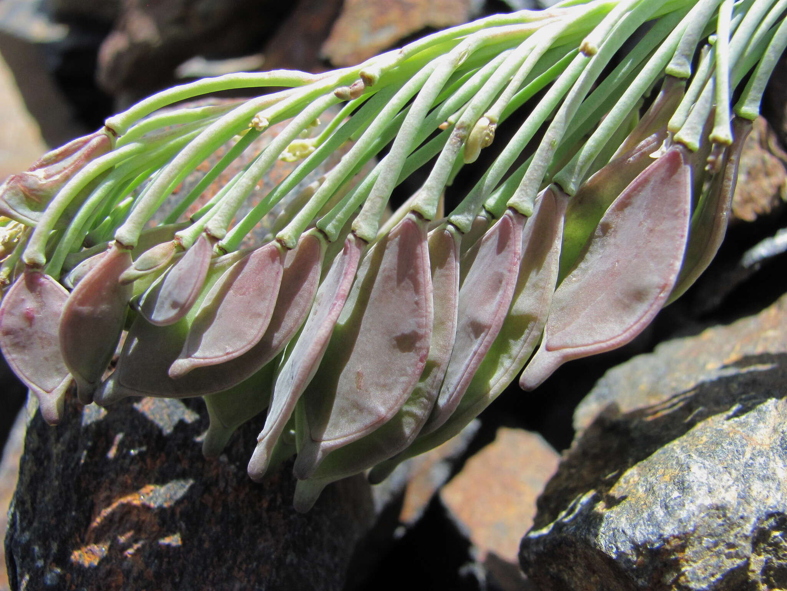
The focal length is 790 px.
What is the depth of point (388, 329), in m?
0.032
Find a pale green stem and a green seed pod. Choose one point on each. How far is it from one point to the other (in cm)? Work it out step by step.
Pale green stem: pixel (205, 89), depth ≈ 3.6 cm
Green seed pod: pixel (511, 329), depth ≈ 3.3 cm
Gap in the image plane ≈ 1.7 cm
Depth gap = 3.6 − 3.3 = 0.3 cm
Straight-line distance = √(gap in the image plane² + depth gap²) = √(1.7² + 0.3²) = 1.7 cm
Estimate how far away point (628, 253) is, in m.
0.032
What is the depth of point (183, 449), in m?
0.042
